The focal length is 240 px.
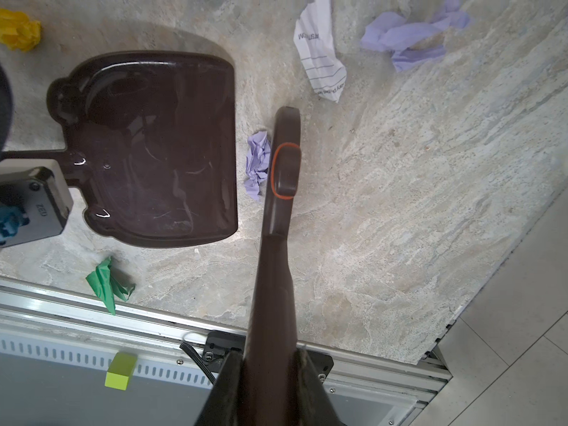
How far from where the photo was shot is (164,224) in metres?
0.238

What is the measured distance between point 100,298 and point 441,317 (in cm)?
46.9

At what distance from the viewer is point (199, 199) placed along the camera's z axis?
0.788 ft

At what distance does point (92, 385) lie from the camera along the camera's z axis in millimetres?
334

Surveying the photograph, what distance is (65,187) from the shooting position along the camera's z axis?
13.9cm

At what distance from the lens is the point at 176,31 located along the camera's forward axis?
0.209 m

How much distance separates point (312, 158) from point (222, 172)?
0.316ft

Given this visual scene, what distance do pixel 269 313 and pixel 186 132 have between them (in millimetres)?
184

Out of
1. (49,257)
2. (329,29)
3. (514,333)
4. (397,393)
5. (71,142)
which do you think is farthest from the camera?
(397,393)

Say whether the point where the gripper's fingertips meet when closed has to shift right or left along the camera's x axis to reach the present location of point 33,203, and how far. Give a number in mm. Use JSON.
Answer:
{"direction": "left", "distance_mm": 121}

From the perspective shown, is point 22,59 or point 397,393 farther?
point 397,393

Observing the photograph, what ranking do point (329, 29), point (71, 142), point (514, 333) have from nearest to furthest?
point (71, 142)
point (329, 29)
point (514, 333)

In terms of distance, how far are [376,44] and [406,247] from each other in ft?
0.699

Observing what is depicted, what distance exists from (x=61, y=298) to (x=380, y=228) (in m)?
0.417

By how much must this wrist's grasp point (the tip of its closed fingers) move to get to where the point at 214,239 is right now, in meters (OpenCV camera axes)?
(-0.070, -0.028, 0.175)

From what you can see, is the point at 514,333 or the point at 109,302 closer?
the point at 109,302

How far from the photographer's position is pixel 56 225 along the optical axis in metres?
0.121

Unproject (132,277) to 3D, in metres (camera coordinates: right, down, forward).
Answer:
(-0.195, 0.078, 0.285)

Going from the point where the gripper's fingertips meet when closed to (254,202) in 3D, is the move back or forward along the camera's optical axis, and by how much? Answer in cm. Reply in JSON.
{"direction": "forward", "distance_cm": 18.1}

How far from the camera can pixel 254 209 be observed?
0.899 ft

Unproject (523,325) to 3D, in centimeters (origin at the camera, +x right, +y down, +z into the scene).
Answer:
(33.0, 14.6, 35.6)

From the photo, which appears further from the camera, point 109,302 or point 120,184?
point 109,302

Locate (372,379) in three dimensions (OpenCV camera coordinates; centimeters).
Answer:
(14.6, 26.1, 39.8)

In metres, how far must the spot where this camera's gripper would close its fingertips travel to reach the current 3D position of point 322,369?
0.263

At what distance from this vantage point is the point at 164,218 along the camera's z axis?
9.25 inches

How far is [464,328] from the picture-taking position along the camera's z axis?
42.1cm

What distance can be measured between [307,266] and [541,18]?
302mm
